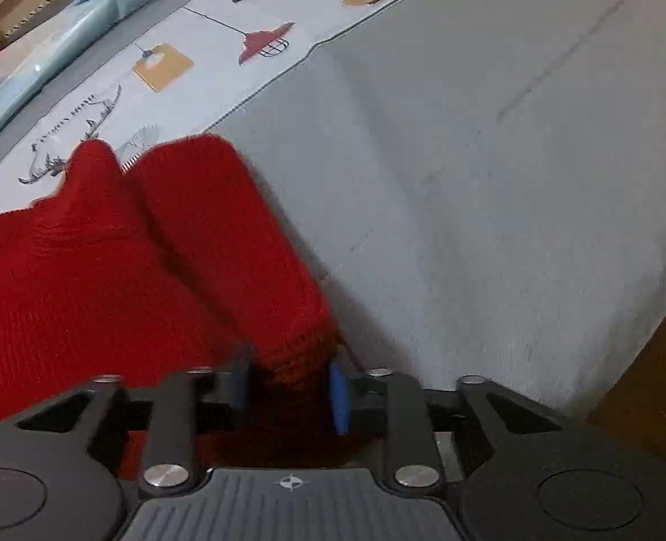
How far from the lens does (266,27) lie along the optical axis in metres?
0.44

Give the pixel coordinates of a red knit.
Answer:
(79, 269)

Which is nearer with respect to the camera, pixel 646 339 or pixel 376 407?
pixel 376 407

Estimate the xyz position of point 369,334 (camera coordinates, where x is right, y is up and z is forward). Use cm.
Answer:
(2.1, -3.7, 24.6)

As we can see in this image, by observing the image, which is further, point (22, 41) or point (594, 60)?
point (22, 41)

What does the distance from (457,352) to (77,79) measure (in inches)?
25.83

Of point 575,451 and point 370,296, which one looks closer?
point 575,451

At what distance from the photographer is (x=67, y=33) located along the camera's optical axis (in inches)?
22.64

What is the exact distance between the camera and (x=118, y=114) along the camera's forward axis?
1.437ft

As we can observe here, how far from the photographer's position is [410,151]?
30.0 centimetres

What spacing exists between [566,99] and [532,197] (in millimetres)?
109

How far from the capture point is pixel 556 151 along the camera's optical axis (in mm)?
267

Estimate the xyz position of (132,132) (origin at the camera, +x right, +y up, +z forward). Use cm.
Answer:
(-21.6, 15.0, 41.0)

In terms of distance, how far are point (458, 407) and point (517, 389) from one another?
0.15 meters

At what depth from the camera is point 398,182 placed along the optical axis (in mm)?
289

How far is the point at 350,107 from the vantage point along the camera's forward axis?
0.34m

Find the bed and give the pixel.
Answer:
(524, 144)

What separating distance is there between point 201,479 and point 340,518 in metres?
0.02

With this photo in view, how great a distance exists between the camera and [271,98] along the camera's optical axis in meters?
0.37
